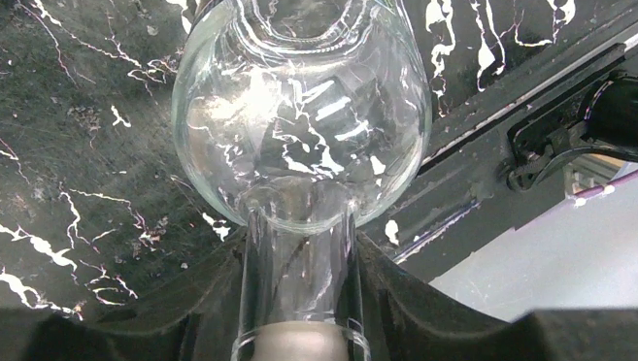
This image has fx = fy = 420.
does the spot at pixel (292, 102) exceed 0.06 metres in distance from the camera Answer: yes
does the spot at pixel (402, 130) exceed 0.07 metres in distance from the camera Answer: yes
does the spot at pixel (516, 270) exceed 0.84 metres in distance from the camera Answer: no
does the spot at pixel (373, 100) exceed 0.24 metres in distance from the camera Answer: no
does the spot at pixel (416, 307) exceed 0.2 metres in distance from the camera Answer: no
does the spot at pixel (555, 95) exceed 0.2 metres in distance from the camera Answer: yes
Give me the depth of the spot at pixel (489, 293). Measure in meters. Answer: around 0.462 metres
